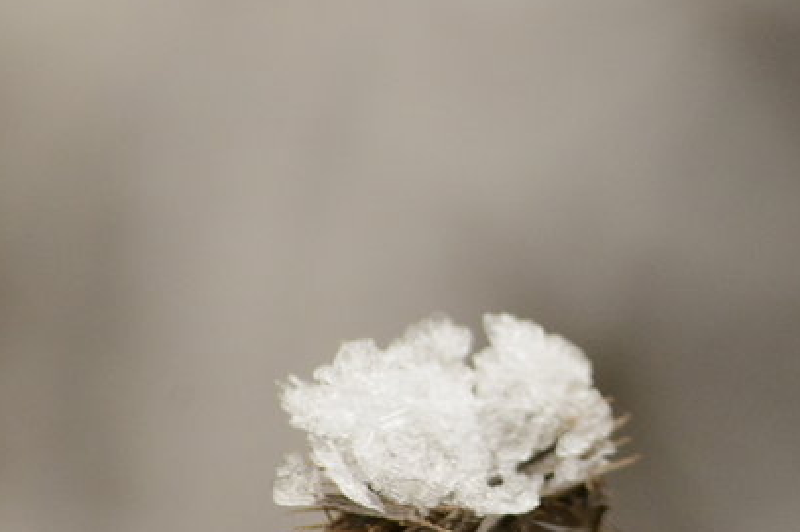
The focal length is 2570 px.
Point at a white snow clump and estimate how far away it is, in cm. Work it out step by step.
Pixel: (447, 423)
Edge pixels: (284, 462), (610, 405)
Size in the image = sqrt((610 - 284)**2 + (462 - 405)**2) = 331 px
Physical size ~ 1.4 cm
Depth = focal length * physical size / size in the image = 2570 * 1.4 / 331 = 10.9 cm
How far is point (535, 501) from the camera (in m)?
0.111
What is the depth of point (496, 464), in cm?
11.1
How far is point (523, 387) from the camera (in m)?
0.111
